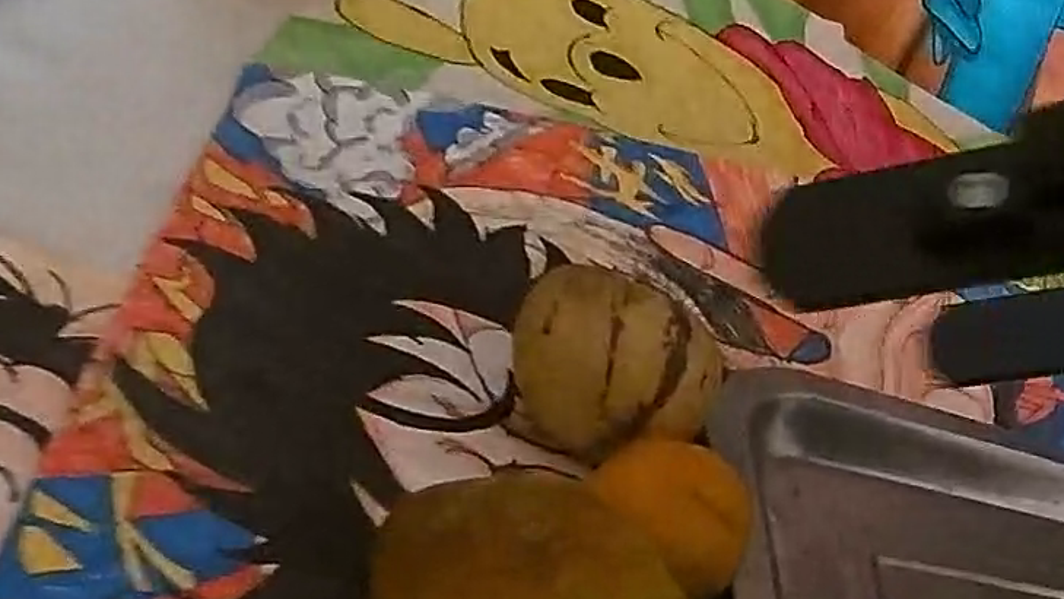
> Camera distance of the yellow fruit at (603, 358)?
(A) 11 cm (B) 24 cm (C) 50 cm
B
